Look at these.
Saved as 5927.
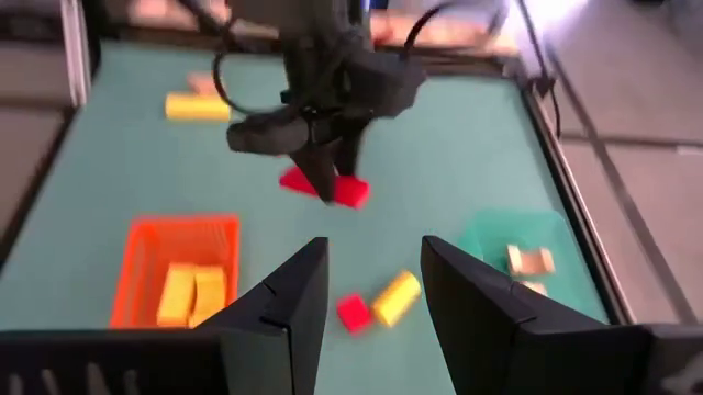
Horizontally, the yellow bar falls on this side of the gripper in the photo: left
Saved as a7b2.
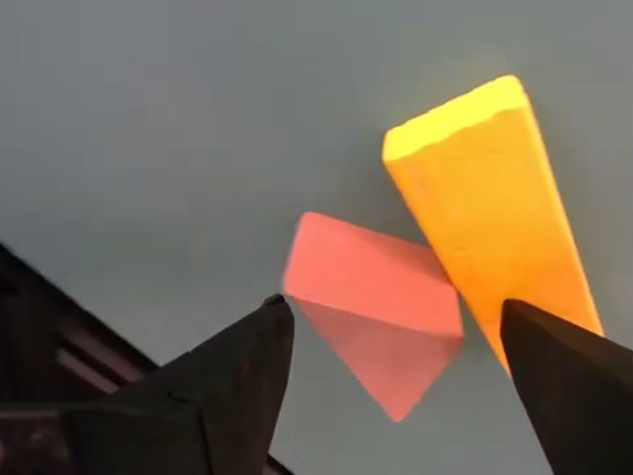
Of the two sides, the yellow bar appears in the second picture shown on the right.
